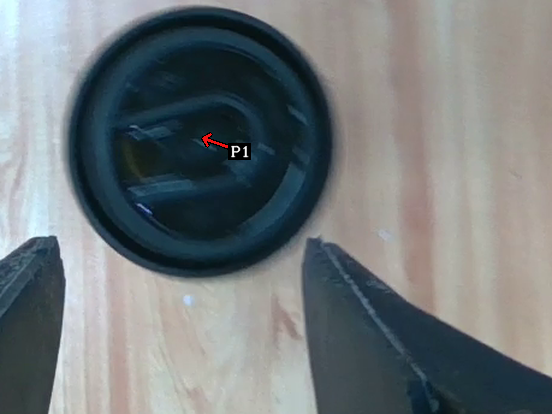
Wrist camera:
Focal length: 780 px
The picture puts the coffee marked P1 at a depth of 0.240m.
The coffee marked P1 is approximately 0.085m in width.
